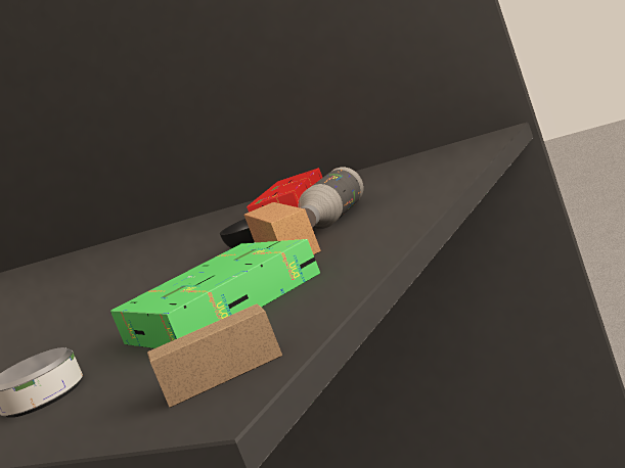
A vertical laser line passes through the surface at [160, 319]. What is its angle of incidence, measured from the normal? ~88 degrees
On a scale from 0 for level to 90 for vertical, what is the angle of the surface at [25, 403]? ~90 degrees
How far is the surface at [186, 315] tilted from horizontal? ~90 degrees
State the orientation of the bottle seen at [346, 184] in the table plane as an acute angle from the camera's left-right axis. ~67 degrees
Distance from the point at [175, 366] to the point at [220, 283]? ~187 millimetres
